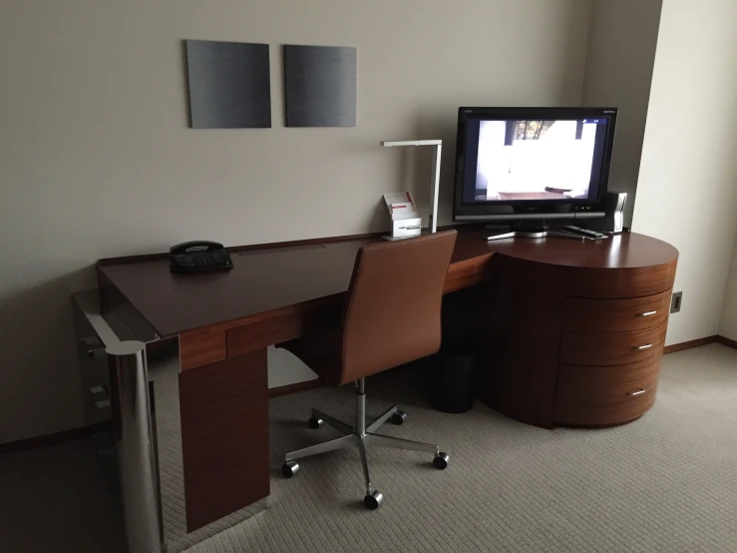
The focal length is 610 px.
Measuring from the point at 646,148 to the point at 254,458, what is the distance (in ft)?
7.63

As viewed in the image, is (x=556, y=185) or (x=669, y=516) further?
(x=556, y=185)

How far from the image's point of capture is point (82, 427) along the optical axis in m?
2.44

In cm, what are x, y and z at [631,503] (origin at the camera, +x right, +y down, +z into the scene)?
(92, 79, 214)

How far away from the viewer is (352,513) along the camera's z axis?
6.78ft

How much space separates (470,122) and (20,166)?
70.1 inches

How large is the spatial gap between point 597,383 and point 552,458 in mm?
374

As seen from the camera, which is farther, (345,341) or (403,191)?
(403,191)

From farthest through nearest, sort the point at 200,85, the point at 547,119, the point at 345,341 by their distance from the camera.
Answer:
the point at 547,119 > the point at 200,85 > the point at 345,341

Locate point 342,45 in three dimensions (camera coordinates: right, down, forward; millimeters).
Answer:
(-107, -956, 2539)

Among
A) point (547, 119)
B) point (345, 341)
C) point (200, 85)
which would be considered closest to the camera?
point (345, 341)

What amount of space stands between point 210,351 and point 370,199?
1.27m

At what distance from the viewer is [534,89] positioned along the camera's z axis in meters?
3.08

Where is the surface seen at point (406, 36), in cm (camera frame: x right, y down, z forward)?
(17, -105, 268)

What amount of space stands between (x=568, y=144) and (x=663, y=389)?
1280 millimetres

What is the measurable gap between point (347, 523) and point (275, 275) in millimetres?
880

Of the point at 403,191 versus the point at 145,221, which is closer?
the point at 145,221

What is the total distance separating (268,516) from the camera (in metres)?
2.04

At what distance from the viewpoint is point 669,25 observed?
9.29ft

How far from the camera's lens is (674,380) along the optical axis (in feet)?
10.1

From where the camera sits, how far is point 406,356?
211cm

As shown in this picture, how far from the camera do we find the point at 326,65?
2.51m

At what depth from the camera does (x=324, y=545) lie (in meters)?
1.92
